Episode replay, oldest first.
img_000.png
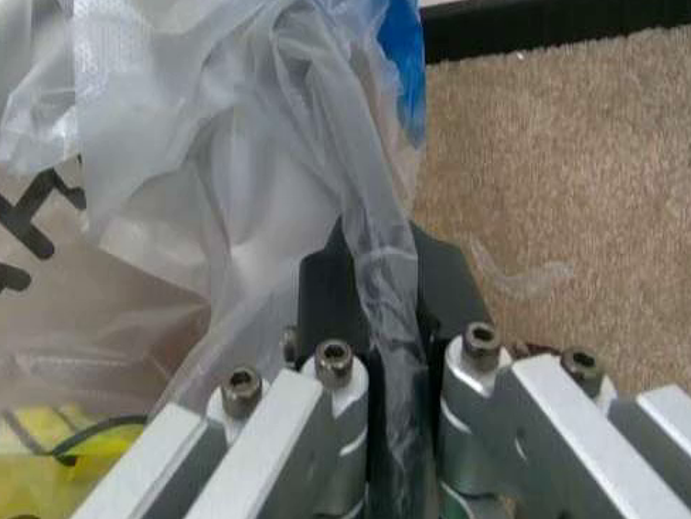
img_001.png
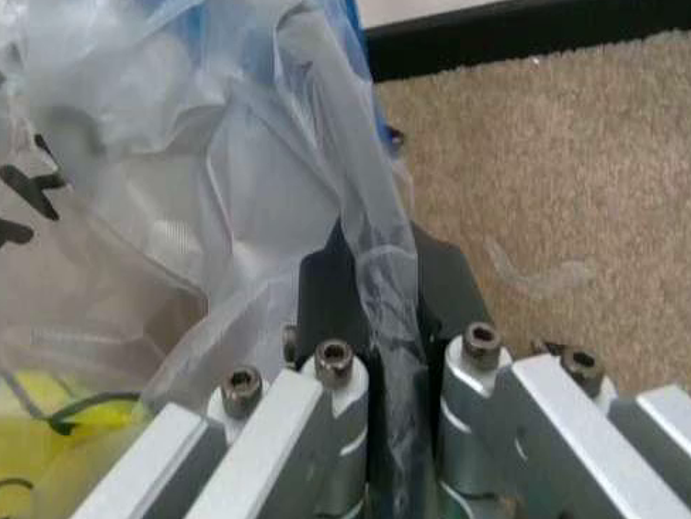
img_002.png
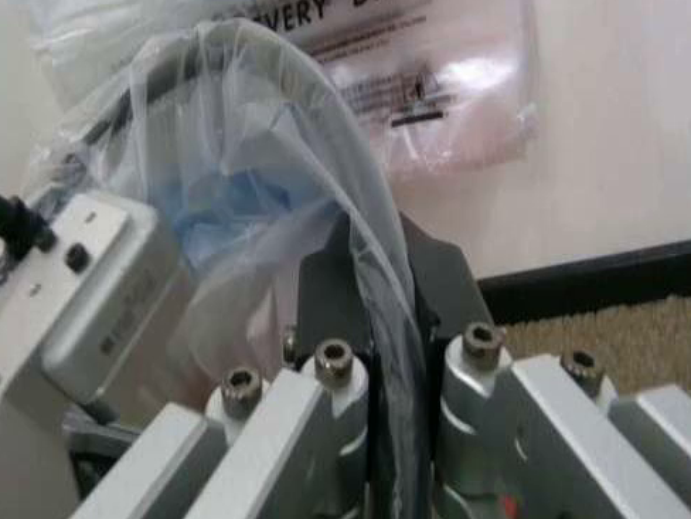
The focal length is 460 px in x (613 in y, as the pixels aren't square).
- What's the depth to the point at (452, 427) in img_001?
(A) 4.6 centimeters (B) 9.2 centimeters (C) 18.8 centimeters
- B
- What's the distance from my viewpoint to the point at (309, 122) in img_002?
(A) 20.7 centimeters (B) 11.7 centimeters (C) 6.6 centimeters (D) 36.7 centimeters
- B
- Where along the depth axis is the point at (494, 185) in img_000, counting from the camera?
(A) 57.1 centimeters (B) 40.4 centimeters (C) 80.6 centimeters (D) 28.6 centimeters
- B
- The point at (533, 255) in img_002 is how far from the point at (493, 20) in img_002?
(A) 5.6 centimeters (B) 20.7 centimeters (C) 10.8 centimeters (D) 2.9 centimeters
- B
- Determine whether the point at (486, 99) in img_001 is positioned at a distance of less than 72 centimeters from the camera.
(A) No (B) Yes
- B
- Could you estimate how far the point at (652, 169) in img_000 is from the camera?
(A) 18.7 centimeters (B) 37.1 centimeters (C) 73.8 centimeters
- B
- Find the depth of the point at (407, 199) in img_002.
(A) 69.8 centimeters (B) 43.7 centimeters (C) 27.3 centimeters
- B
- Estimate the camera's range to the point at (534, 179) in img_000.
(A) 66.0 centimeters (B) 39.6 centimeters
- B
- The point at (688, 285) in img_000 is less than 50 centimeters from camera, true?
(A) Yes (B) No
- A
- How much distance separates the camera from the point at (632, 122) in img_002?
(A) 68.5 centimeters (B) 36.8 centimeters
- B
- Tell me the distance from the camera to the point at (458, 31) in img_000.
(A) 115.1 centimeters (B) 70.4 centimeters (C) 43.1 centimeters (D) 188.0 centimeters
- C
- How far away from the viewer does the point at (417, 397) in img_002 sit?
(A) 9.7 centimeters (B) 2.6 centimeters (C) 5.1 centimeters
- A
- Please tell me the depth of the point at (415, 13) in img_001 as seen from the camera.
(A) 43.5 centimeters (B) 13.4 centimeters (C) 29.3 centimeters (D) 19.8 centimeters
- A
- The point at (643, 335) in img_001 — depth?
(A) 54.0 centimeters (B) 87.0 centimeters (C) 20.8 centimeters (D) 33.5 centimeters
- D
